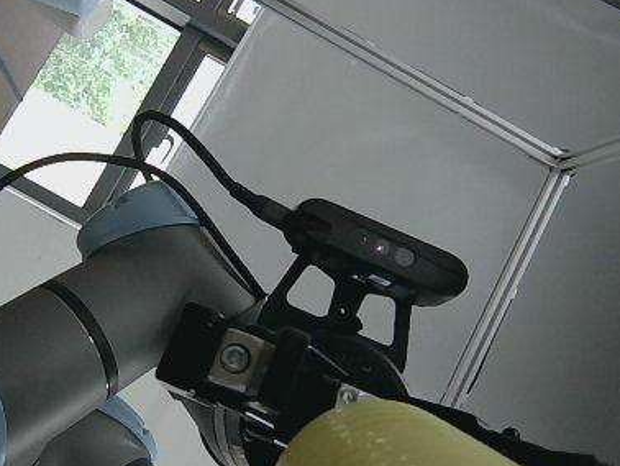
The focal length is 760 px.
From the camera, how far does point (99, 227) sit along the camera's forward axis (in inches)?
18.66

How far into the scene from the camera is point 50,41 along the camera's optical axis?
1.25m

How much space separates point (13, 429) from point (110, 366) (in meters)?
0.06

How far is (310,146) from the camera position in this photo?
2709mm

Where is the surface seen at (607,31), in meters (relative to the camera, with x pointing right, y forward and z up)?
(1.106, 2.982, 0.753)

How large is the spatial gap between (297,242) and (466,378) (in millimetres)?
1051

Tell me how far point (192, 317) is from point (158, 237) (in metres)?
0.13

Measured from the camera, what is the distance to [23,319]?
0.40m

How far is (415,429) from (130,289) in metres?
0.28

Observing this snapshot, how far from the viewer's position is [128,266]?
0.45m

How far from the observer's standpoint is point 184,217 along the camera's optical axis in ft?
1.59

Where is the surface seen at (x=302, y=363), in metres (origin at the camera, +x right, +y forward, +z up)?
(-0.003, 0.337, -0.057)

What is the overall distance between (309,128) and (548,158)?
1.35 m

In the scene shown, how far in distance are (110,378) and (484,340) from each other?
1075mm

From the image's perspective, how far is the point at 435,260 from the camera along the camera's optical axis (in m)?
0.39

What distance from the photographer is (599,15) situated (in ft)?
9.78

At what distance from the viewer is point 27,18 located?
1.08 metres

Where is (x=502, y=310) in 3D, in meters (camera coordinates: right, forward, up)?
(0.342, 1.416, -0.139)
